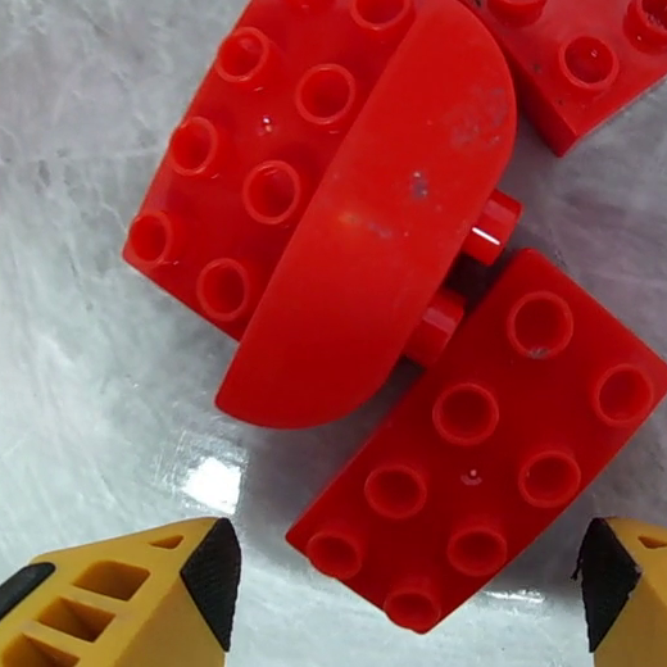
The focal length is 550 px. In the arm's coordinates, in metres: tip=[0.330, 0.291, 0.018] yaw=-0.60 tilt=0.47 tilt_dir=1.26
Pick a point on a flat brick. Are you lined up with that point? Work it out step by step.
Flat brick: pixel (225, 169)
Going straight down, the gripper lands at: (416, 549)
Offset right in the picture ≈ -0.027 m
Offset up in the picture ≈ 0.066 m
Picture right, in the arm's axes = (cos(yaw), sin(yaw)) = (cos(-0.60), sin(-0.60)) = (0.825, -0.565)
Picture up, in the arm's axes = (-sin(yaw), cos(yaw)) = (0.565, 0.825)
Move = offset right · picture right + offset up · picture up = -0.027 · (0.825, -0.565) + 0.066 · (0.565, 0.825) = (0.015, 0.070) m
Goal = tip + move = (0.330, 0.291) + (0.015, 0.070) = (0.345, 0.361) m
Length of the move = √(0.015² + 0.070²) = 0.072 m
Lined up (within 0.02 m)? 0.072 ≥ 0.02, so no
